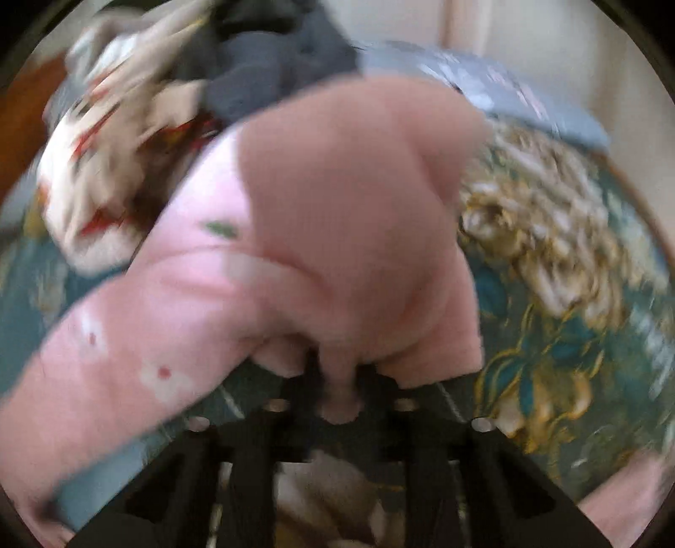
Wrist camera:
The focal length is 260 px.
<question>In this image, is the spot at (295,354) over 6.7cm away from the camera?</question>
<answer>yes</answer>
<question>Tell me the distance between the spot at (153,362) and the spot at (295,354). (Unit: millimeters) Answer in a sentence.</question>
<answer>The straight-line distance between the spot at (153,362) and the spot at (295,354) is 72mm.</answer>
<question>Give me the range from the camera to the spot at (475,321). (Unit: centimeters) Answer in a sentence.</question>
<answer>From where the picture was taken, the spot at (475,321) is about 11.9cm away.</answer>
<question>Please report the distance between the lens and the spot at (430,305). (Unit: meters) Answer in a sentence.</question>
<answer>The spot at (430,305) appears at a camera distance of 0.107m.</answer>
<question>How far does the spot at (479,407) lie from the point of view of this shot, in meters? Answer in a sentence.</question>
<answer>The spot at (479,407) has a depth from the camera of 0.114m.</answer>
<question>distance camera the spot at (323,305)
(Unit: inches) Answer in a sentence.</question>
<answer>From the lens, the spot at (323,305) is about 3.9in away.</answer>
